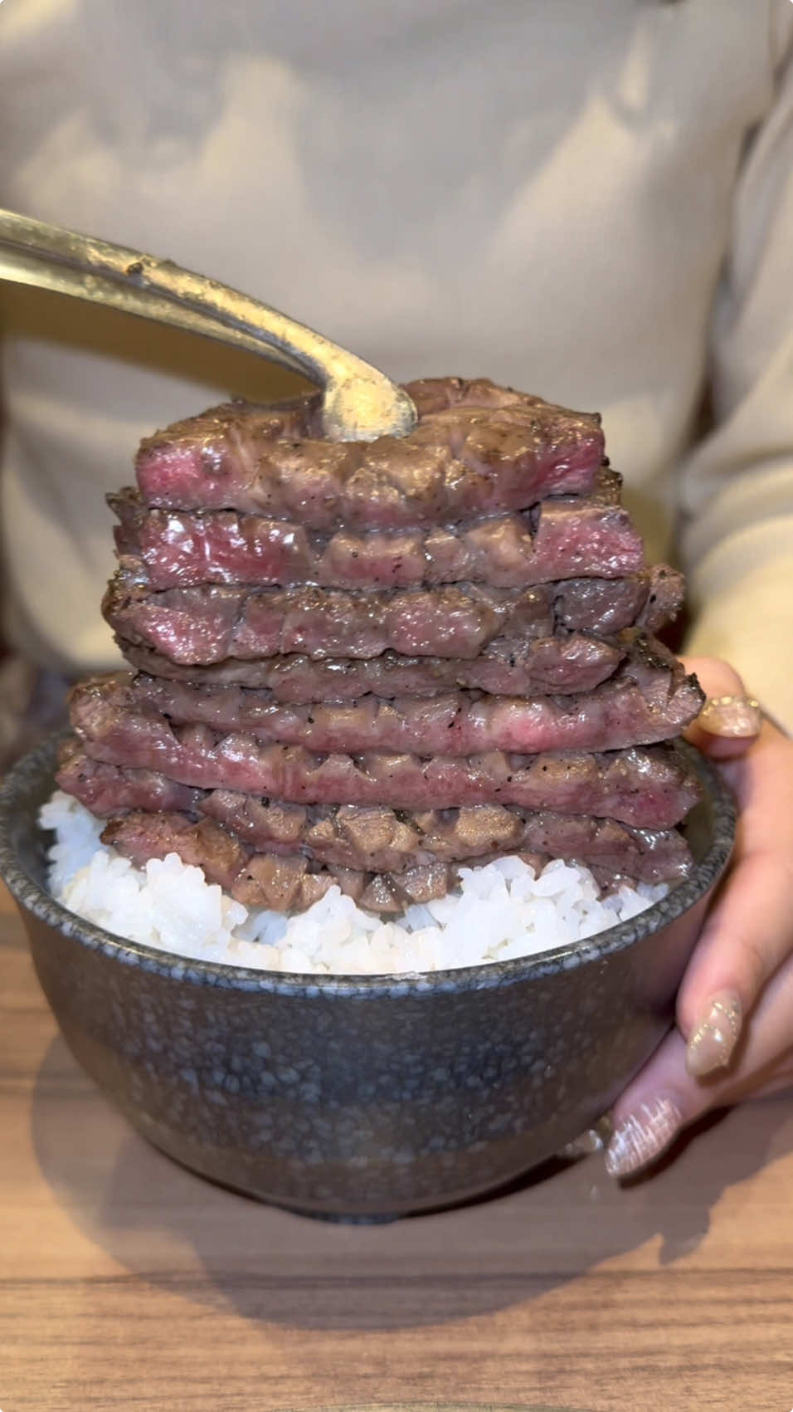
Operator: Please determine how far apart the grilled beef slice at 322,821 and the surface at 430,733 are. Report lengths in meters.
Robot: approx. 0.027 m
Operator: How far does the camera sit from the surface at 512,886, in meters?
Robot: approx. 0.326 m
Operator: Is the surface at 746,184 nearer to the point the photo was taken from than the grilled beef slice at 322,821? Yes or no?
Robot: no
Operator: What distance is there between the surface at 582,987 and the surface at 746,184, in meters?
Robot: approx. 0.261 m
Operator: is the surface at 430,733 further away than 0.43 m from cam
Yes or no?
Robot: no
